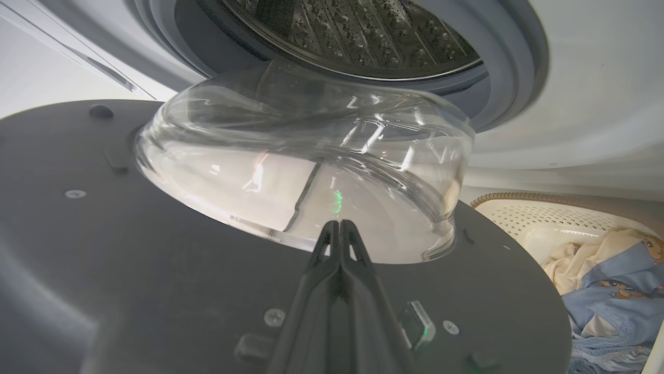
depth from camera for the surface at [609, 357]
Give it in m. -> ~0.265 meters
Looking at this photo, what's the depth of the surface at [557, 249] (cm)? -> ~41.4 centimeters
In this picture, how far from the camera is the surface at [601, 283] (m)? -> ~0.314 meters
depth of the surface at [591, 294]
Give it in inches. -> ~12.5 inches
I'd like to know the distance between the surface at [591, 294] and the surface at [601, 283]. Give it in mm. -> ~19 millimeters
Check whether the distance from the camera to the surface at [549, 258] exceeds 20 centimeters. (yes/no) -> yes
